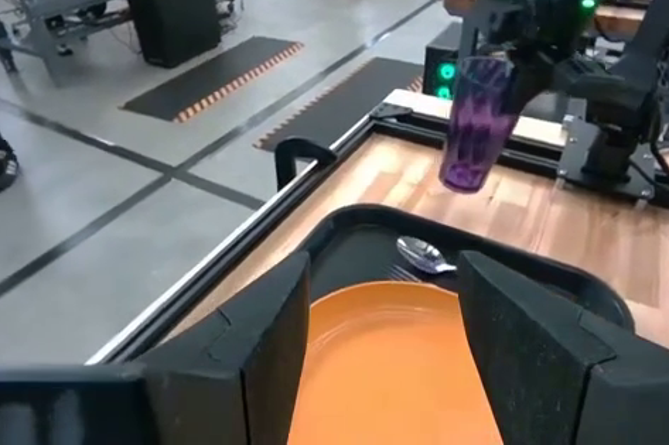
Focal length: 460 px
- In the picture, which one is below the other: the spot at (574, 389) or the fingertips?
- the spot at (574, 389)
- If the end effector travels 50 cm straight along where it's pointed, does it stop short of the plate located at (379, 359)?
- no
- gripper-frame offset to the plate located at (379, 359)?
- right by 1.9 cm / down by 24.1 cm / forward by 26.0 cm
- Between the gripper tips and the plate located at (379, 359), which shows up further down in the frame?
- the plate located at (379, 359)
